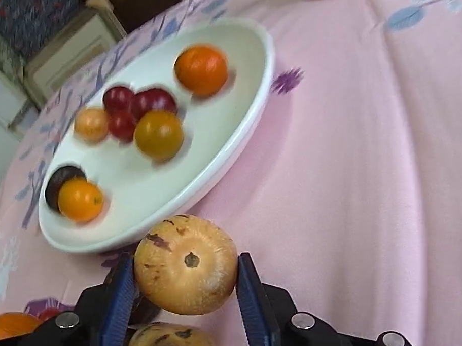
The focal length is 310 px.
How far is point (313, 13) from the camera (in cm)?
25.0
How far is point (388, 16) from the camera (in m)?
0.18
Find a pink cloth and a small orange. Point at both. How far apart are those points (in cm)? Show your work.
Pink cloth: at (408, 183), depth ≈ 12.2 cm
Small orange: at (200, 69), depth ≈ 23.6 cm
Gap in the image plane ≈ 13.1 cm
Depth gap = 23.6 - 12.2 = 11.4 cm
Straight-line distance = sqrt(gap in the image plane^2 + depth gap^2) = sqrt(13.1^2 + 11.4^2) = 17.4 cm
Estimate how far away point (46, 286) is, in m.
0.26
